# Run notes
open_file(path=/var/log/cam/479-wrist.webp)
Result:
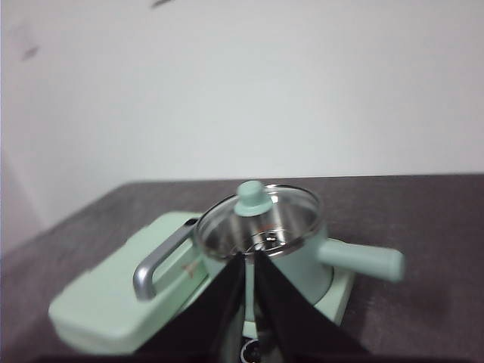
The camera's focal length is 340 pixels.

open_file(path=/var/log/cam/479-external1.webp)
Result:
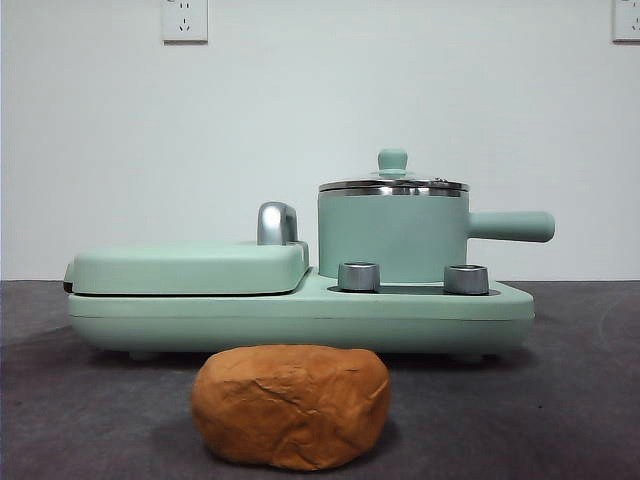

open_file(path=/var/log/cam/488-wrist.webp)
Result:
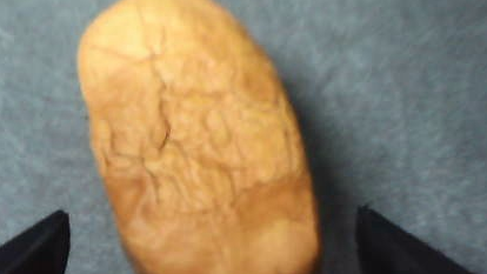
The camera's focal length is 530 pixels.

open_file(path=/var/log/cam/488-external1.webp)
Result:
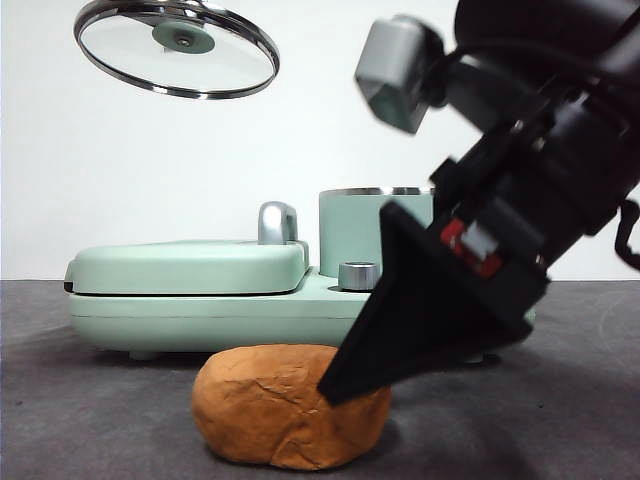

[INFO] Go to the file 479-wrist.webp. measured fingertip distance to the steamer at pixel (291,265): 242 millimetres
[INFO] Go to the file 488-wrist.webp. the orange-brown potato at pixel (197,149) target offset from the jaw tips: left: 4 millimetres, up: 17 millimetres, forward: 5 millimetres
